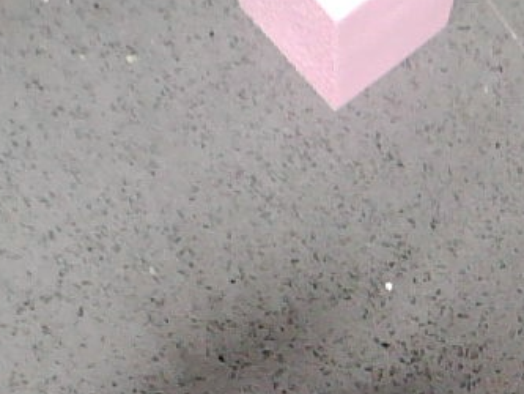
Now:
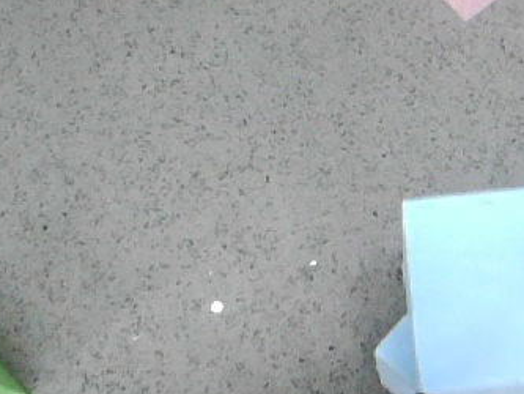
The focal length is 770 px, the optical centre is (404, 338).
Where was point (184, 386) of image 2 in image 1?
out of view
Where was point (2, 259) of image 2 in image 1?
out of view
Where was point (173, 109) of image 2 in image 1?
out of view
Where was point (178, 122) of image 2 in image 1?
out of view
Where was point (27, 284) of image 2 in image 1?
out of view
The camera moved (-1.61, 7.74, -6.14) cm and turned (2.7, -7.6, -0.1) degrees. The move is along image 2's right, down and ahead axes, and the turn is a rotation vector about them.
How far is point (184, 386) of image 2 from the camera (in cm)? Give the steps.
In image 1: out of view, so can't triangulate
Depth ≈ 33.3 cm
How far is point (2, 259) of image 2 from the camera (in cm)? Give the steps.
In image 1: out of view, so can't triangulate
Depth ≈ 34.9 cm
